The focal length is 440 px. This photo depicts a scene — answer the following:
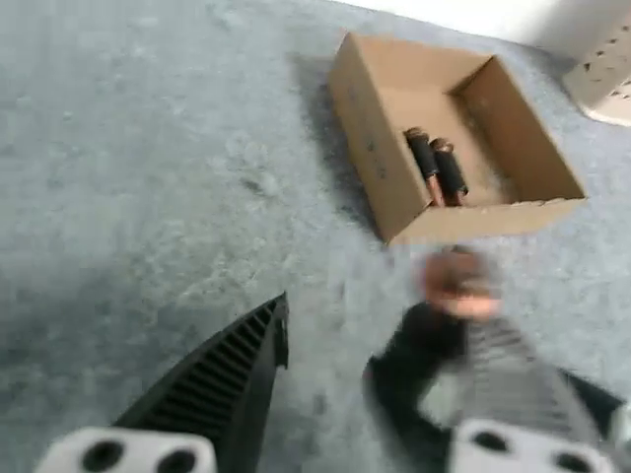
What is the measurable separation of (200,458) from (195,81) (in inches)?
9.40

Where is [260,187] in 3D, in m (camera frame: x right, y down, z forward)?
(-0.030, -0.027, 0.247)

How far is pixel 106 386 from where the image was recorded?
0.181 m

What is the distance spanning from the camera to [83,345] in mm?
185

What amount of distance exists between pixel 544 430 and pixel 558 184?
267 mm

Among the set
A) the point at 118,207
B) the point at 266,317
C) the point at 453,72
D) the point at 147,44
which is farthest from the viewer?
the point at 453,72

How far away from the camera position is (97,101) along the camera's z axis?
0.780 ft

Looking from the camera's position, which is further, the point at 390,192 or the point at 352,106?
the point at 352,106

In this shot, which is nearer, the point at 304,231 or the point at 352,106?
the point at 304,231

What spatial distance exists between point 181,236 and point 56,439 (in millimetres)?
98

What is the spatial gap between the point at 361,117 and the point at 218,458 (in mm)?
225

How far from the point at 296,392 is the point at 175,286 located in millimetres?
74

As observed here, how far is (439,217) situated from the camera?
0.237m

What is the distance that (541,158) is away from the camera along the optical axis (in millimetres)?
311

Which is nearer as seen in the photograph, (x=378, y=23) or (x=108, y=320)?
(x=108, y=320)

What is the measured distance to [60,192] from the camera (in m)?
0.210

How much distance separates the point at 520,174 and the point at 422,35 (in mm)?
139

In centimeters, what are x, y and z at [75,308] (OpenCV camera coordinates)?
(-10.2, 3.1, 19.0)

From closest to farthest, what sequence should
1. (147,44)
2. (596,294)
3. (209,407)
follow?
(209,407) < (147,44) < (596,294)

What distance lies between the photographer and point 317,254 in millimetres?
240

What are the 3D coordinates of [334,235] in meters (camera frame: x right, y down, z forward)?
(0.011, 0.000, 0.250)

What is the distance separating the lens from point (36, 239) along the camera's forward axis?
0.197m

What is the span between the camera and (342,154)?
0.910ft
